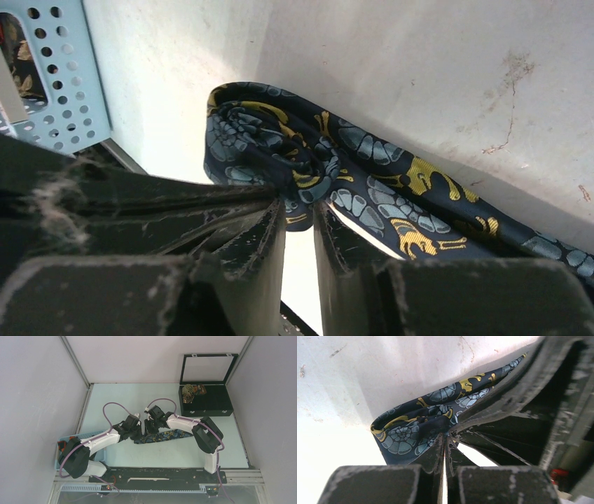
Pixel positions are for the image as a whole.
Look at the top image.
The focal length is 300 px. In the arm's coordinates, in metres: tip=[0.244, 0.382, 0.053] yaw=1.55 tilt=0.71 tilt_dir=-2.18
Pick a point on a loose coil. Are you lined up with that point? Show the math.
Loose coil: at (266, 140)
Going straight down, the gripper lands at: (297, 204)
Offset right in the image ≈ -0.026 m
Offset up in the image ≈ 0.023 m
Image right, in the arm's axes = (cos(yaw), sin(yaw)) = (cos(1.55), sin(1.55)) = (0.021, 1.000)
Image up, in the arm's axes = (-sin(yaw), cos(yaw)) = (-1.000, 0.021)
Move = offset right × image right + offset up × image up = -0.026 × (0.021, 1.000) + 0.023 × (-1.000, 0.021) = (-0.024, -0.026) m
New position = tip + move = (0.244, 0.382) + (-0.024, -0.026) = (0.220, 0.356) m
Length of the move = √((-0.024)² + (-0.026)²) = 0.035 m
Lined up (within 0.02 m)? 0.035 ≥ 0.02, so no
